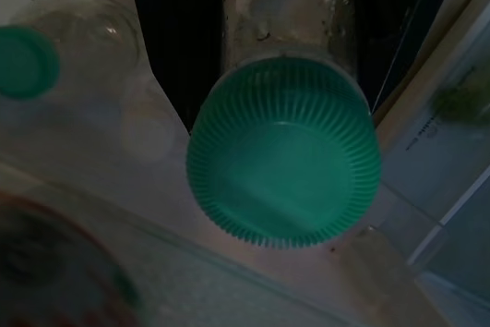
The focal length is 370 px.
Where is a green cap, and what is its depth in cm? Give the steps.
Position in the image: (283, 167)
Endpoints: (188, 152), (378, 152)
Span in the image = 378 - 188 = 190 px
Physical span ≈ 3.4 cm
Distance from the camera = focal length × physical span / span in the image = 370 × 3.4 / 190 = 6.6 cm
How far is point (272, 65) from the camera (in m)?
0.060
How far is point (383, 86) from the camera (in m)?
0.076
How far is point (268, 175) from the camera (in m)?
0.064
